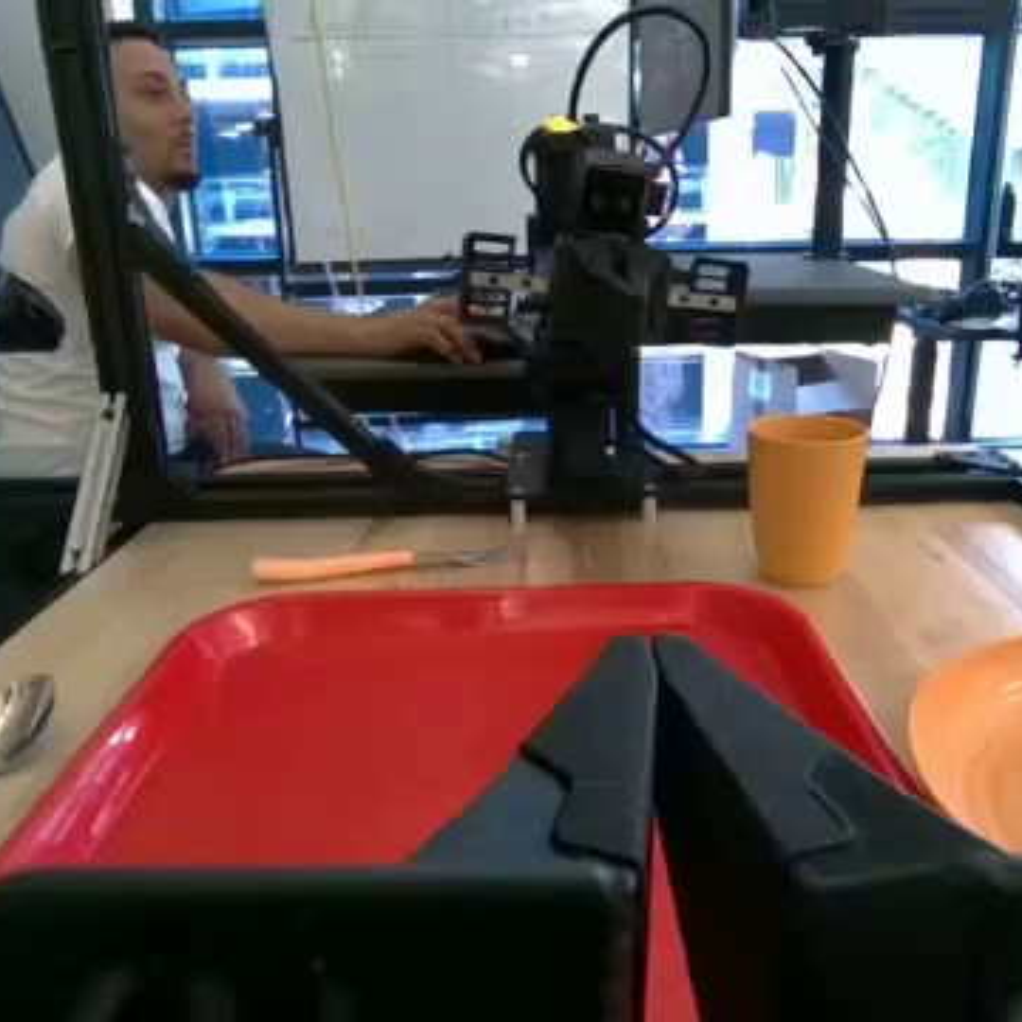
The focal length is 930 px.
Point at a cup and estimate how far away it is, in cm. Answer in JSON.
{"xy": [810, 449], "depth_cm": 57.9}
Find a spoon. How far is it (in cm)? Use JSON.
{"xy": [1, 733], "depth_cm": 44.7}
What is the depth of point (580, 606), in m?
0.567
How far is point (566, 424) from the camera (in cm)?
75.3
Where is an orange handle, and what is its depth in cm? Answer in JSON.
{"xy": [310, 569], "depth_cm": 64.4}
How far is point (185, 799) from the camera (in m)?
0.402
